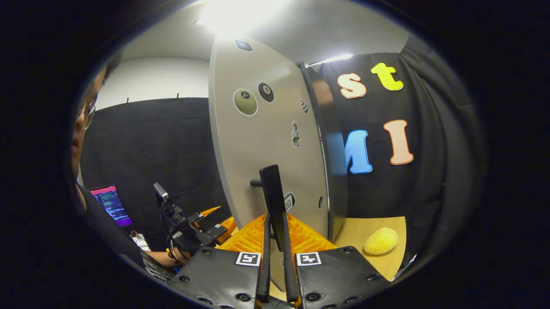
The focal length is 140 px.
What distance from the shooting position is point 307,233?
95mm

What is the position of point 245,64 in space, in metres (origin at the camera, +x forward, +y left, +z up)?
(0.162, 0.046, 0.164)

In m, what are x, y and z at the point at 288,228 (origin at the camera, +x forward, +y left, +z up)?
(0.105, -0.011, -0.070)

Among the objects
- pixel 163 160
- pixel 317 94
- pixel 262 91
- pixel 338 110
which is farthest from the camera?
pixel 338 110

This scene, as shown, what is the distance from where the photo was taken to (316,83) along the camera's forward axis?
0.413 m

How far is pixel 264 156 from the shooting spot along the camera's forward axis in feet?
0.597

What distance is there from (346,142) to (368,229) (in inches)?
24.05

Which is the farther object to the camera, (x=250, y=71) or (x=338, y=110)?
(x=338, y=110)

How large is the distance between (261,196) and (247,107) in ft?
0.421

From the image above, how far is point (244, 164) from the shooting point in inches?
5.88

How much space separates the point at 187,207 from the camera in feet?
1.986

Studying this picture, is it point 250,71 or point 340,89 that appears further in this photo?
point 340,89

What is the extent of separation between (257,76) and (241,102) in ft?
0.257

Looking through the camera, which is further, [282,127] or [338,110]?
[338,110]

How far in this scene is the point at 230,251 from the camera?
2.46 inches

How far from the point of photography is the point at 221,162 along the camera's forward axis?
128mm

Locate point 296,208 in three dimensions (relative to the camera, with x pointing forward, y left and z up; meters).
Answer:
(0.251, -0.040, -0.113)

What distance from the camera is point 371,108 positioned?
2.048 ft

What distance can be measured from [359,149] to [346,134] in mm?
131

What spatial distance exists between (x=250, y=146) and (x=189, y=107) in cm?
77.7

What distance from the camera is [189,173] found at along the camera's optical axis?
2.117 feet

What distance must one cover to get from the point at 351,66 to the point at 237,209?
42.62 inches

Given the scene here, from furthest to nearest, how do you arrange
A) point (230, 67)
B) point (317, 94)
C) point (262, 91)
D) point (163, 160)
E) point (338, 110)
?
point (338, 110) → point (163, 160) → point (317, 94) → point (262, 91) → point (230, 67)
